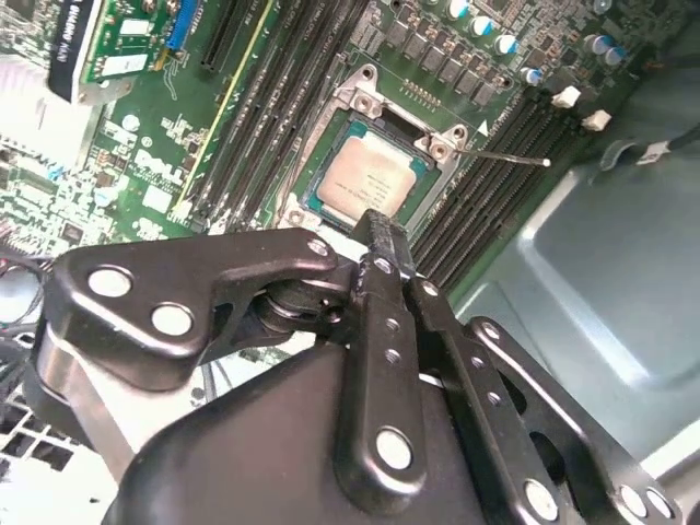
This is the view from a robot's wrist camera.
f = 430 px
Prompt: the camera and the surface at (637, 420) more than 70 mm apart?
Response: Yes.

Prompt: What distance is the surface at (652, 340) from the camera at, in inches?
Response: Roughly 6.1 in.

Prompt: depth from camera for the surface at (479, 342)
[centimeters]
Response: Roughly 11.3 cm.

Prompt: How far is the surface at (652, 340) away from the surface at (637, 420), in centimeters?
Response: Roughly 3.1 cm.

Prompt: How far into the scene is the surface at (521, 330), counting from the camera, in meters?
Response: Roughly 0.215 m.

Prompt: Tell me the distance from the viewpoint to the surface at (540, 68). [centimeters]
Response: Roughly 21.6 cm.

